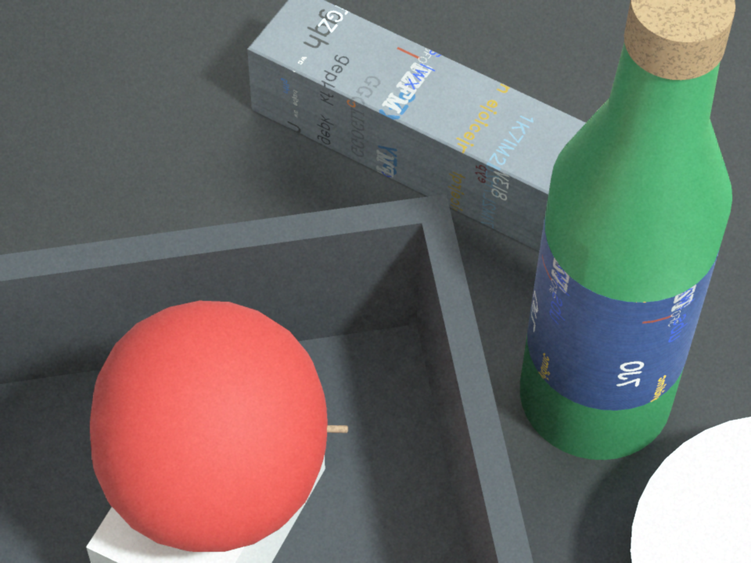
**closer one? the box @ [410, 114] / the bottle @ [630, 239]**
The bottle

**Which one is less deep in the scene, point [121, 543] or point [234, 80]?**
Point [121, 543]

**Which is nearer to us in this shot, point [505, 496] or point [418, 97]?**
Point [505, 496]

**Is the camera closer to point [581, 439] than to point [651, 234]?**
Nope

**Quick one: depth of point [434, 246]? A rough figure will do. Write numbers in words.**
Sixty-eight centimetres

